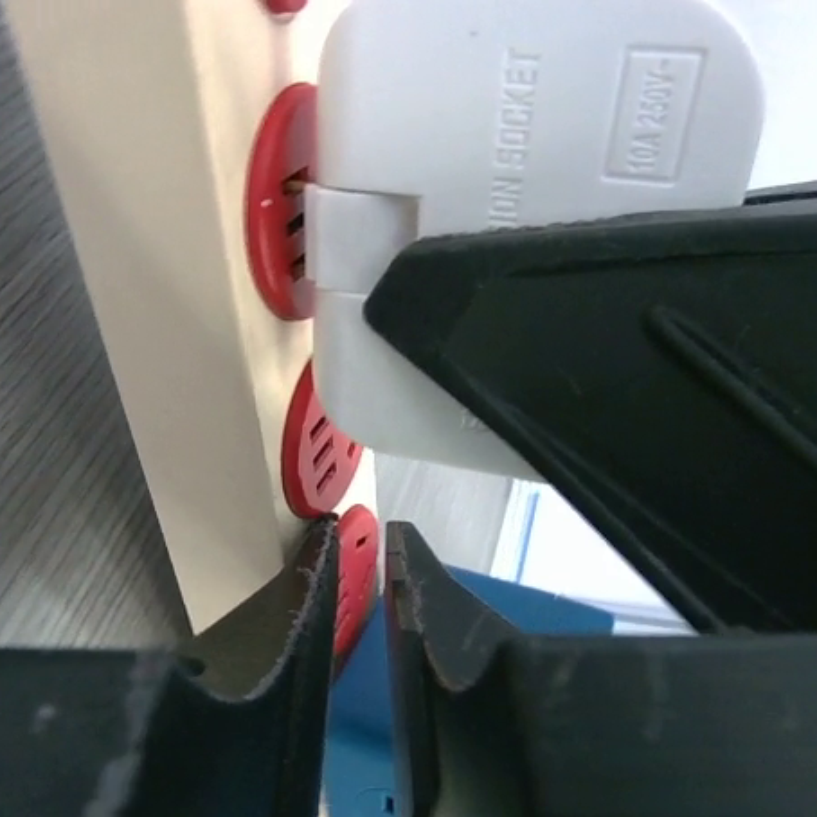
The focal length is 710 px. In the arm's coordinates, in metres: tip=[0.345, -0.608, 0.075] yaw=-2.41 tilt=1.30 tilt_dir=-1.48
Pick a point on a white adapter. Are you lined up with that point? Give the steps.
White adapter: at (477, 116)
Going straight down, the gripper lands at: (154, 511)
Gap right in the picture ≈ -0.051 m, ignoring height (the point only appears right of the landing spot because of the viewpoint)
Gap up in the picture ≈ 0.057 m
Picture right, in the arm's axes = (cos(yaw), sin(yaw)) = (cos(-2.41), sin(-2.41)) = (-0.744, -0.668)
Picture up, in the arm's axes = (-sin(yaw), cos(yaw)) = (0.668, -0.744)
Move = gap right × picture right + gap up × picture up = -0.051 × (-0.744, -0.668) + 0.057 × (0.668, -0.744) = (0.076, -0.008) m
New position = tip + move = (0.345, -0.608) + (0.076, -0.008) = (0.421, -0.616) m
Distance to move = √(0.076² + (-0.008)²) = 0.076 m
Lined up (within 0.02 m)? 0.076 ≥ 0.02, so no
